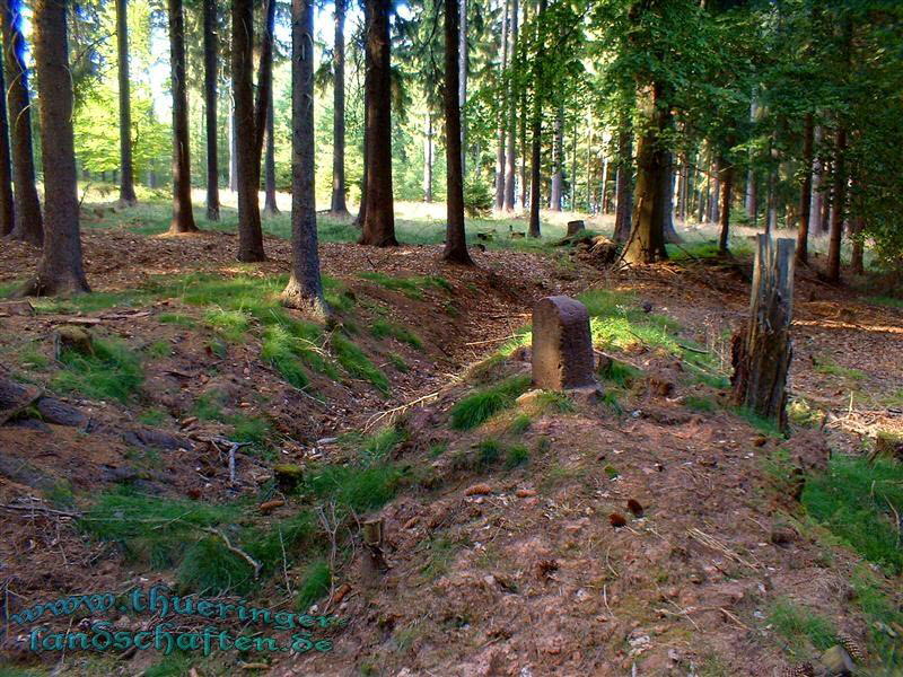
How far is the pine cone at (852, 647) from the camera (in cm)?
327.1
